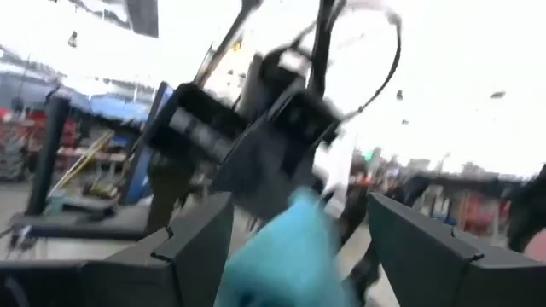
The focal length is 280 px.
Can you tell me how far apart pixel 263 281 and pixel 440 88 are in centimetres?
445.0

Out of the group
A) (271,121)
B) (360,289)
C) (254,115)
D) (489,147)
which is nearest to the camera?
(271,121)

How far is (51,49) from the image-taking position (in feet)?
10.912

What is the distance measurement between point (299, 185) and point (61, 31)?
4303 mm

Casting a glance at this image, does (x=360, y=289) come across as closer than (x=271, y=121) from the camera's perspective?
No

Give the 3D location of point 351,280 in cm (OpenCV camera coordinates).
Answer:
(22.9, 37.1, 82.3)

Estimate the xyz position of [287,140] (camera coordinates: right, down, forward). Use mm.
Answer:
(10, -13, 227)

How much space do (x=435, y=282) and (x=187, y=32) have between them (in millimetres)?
3508

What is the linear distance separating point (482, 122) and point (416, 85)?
101.6 cm

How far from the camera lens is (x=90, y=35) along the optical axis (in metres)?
3.300

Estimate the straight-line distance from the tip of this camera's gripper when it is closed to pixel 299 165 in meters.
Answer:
0.103

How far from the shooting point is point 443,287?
65 millimetres

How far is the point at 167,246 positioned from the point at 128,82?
4014mm

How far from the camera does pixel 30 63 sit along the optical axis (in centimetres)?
335.3

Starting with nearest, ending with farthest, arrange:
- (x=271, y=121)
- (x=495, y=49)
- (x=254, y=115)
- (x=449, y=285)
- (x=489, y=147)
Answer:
(x=449, y=285) → (x=271, y=121) → (x=254, y=115) → (x=495, y=49) → (x=489, y=147)

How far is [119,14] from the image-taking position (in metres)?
3.091

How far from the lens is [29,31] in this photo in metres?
3.230

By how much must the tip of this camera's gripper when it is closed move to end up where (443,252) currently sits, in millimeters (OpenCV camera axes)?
(29, 4, -45)

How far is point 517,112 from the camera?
361.3 cm

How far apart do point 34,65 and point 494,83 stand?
19.163ft

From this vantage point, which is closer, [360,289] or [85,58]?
[360,289]

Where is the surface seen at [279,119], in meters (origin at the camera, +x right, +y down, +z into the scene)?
(0.003, -0.030, 0.228)

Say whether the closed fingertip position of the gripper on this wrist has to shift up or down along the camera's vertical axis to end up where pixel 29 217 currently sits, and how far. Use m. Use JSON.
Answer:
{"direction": "down", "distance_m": 0.171}

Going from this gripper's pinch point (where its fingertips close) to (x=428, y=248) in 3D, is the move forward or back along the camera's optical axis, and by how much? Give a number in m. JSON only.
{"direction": "back", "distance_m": 0.040}

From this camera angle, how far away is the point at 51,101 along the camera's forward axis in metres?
0.865

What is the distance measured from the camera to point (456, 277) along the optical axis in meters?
0.060
